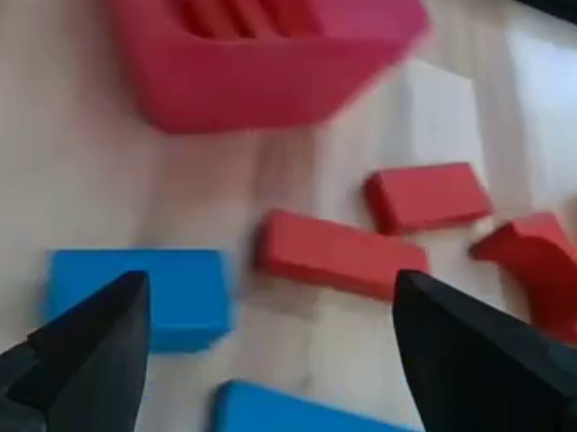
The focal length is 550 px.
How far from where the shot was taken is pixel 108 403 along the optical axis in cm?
7.6

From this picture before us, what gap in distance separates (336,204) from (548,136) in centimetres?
17.2

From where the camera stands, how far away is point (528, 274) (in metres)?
0.285

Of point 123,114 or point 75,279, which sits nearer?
point 75,279

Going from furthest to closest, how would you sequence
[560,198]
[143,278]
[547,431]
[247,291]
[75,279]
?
[560,198] → [247,291] → [75,279] → [143,278] → [547,431]

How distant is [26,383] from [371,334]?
195mm

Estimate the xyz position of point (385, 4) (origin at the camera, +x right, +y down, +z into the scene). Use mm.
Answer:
(45, -100, 266)

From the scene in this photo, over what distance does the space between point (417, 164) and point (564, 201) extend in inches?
3.80

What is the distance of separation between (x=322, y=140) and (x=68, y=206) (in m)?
0.132

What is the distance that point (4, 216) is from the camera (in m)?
0.199

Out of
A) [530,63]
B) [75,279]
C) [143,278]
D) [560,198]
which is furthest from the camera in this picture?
[530,63]

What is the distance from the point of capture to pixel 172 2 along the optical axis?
26.3 centimetres

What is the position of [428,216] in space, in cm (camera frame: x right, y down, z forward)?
(6.4, 0.0, 26.9)

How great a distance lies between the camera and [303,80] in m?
0.239

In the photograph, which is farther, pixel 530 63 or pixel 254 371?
pixel 530 63

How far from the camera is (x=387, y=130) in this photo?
30.8 centimetres

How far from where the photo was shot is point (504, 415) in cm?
7.4

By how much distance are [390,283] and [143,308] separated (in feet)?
0.532

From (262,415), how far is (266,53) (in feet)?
0.434

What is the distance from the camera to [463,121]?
337 mm

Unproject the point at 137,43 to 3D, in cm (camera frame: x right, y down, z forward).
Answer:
(-6.4, -7.3, 22.5)

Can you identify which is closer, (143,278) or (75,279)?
(143,278)

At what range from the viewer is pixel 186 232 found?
0.229 m
